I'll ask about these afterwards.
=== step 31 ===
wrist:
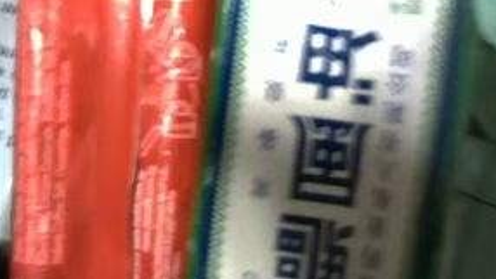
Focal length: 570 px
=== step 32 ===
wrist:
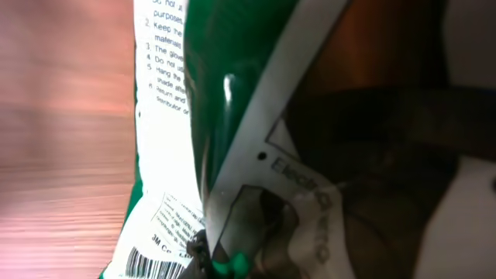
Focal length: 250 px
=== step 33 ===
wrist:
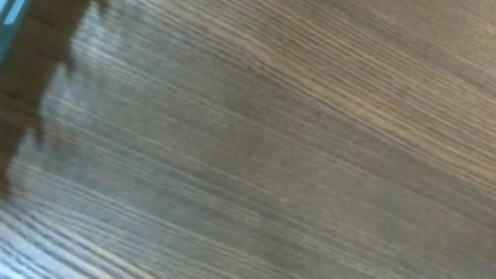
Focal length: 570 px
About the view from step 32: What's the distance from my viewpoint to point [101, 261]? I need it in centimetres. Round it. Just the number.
31
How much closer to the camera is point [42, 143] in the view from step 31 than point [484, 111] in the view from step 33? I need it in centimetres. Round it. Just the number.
23
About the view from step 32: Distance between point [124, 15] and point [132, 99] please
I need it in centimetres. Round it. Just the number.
9
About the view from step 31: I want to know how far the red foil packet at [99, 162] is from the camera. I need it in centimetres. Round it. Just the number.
8
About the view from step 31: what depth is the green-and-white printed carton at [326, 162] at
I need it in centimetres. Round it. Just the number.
6
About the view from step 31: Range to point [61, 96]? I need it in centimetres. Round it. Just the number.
8
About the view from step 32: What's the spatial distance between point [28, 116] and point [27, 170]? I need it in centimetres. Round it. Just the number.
6
